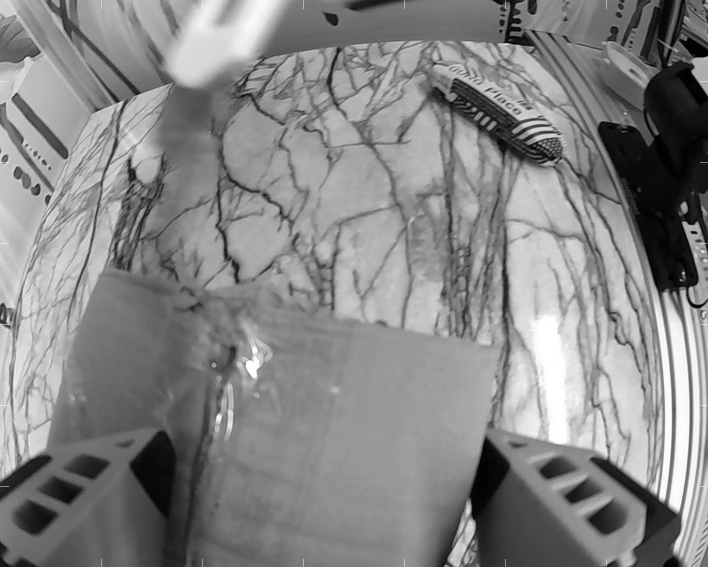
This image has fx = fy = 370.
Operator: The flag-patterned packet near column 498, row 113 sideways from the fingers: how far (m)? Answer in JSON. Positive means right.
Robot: {"right_m": 0.177}
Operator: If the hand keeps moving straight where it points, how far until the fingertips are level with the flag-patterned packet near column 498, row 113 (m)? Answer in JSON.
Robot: {"value_m": 0.250}
